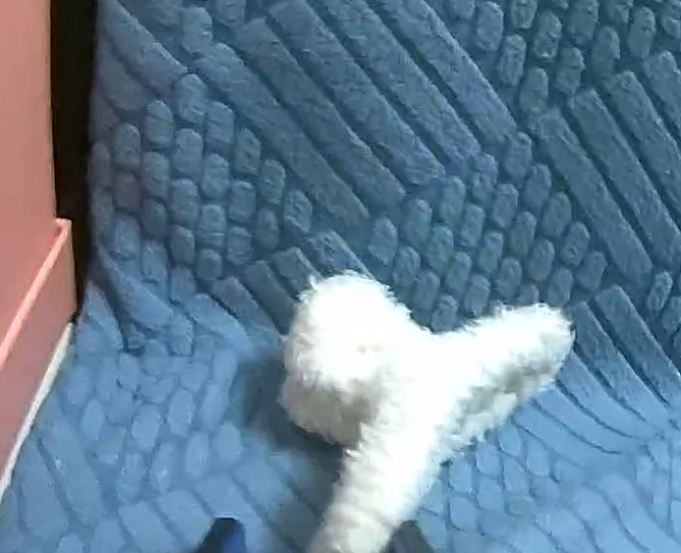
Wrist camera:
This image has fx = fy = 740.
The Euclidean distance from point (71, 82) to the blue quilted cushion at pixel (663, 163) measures 0.172 m.
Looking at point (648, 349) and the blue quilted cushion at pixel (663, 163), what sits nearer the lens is the blue quilted cushion at pixel (663, 163).
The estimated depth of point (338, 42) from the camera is 0.188 m.
